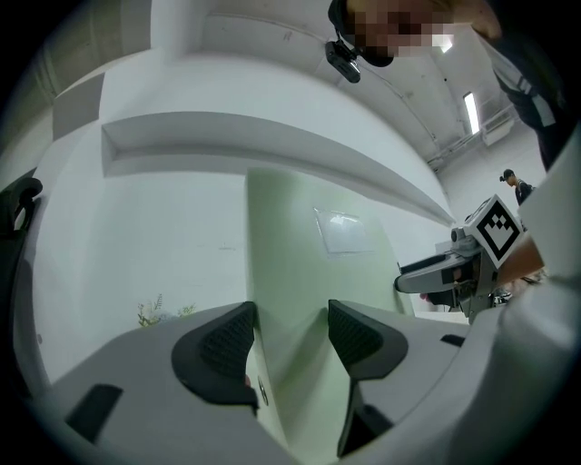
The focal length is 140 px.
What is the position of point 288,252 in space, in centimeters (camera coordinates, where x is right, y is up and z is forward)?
(-0.3, -1.8, 12.4)

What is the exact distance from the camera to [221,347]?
0.061 meters

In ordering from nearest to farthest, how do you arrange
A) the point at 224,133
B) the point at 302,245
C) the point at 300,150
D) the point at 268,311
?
the point at 268,311 → the point at 302,245 → the point at 224,133 → the point at 300,150

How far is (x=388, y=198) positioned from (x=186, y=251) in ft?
3.897

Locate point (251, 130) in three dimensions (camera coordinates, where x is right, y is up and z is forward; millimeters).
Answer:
(-149, 390, 438)

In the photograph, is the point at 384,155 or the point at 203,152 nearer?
the point at 203,152

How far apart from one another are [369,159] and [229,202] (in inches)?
28.23

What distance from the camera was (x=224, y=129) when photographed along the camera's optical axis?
16.20 inches

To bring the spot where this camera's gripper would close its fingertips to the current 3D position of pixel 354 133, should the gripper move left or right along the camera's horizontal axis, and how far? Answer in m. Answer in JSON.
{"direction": "right", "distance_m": 0.347}

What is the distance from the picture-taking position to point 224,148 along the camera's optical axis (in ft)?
1.599

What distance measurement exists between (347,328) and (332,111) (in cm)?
98.9

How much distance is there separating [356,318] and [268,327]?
2.68 inches

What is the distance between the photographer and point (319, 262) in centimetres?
13.0

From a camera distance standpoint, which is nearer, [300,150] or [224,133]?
[224,133]

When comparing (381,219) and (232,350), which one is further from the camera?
(381,219)

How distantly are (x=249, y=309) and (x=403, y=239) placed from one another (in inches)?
42.27

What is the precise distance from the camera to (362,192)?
2.457 feet

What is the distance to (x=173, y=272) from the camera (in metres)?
0.307

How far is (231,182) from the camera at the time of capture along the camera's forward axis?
0.456 m

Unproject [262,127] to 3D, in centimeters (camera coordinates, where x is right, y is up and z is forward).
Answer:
(-10.6, 39.6, 43.4)

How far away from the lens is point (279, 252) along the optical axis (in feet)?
0.400

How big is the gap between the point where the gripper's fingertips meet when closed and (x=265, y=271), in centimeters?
3.7

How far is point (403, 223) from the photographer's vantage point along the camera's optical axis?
0.863 m

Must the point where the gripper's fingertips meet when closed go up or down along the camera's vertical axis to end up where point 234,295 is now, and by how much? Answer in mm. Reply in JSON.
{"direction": "down", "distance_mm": 125}

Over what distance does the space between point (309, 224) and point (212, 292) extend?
0.352 m

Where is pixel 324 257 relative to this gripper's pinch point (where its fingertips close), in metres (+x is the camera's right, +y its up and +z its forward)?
(0.025, 0.029, 0.024)

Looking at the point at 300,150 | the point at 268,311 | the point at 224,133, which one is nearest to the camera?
the point at 268,311
